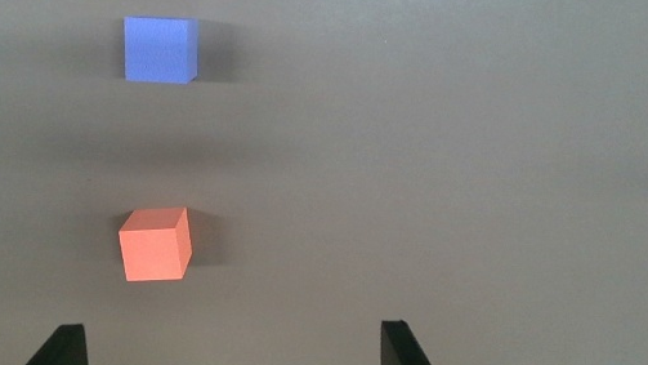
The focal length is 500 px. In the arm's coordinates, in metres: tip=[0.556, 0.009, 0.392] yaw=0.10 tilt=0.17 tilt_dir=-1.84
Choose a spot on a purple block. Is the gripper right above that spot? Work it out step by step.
Purple block: at (160, 49)
Going straight down, the gripper lands at: (275, 107)
Offset right in the image ≈ -0.106 m
Offset up in the image ≈ 0.067 m
Image right, in the arm's axes = (cos(yaw), sin(yaw)) = (cos(0.10), sin(0.10)) = (0.995, 0.100)
Image up, in the arm's axes = (-sin(yaw), cos(yaw)) = (-0.100, 0.995)
Move = offset right × image right + offset up × image up = -0.106 × (0.995, 0.100) + 0.067 × (-0.100, 0.995) = (-0.112, 0.056) m
New position = tip + move = (0.556, 0.009) + (-0.112, 0.056) = (0.444, 0.065) m
Length of the move = √((-0.112)² + 0.056²) = 0.125 m
Lined up (within 0.02 m)? 0.125 ≥ 0.02, so no
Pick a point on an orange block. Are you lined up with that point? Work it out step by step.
Orange block: at (156, 243)
Going straight down, the gripper lands at: (275, 107)
Offset right in the image ≈ -0.124 m
Offset up in the image ≈ -0.134 m
Image right, in the arm's axes = (cos(yaw), sin(yaw)) = (cos(0.10), sin(0.10)) = (0.995, 0.100)
Image up, in the arm's axes = (-sin(yaw), cos(yaw)) = (-0.100, 0.995)
Move = offset right × image right + offset up × image up = -0.124 × (0.995, 0.100) + (-0.134) × (-0.100, 0.995) = (-0.110, -0.146) m
New position = tip + move = (0.556, 0.009) + (-0.110, -0.146) = (0.446, -0.137) m
Length of the move = √((-0.110)² + (-0.146)²) = 0.183 m
Lined up (within 0.02 m)? 0.183 ≥ 0.02, so no
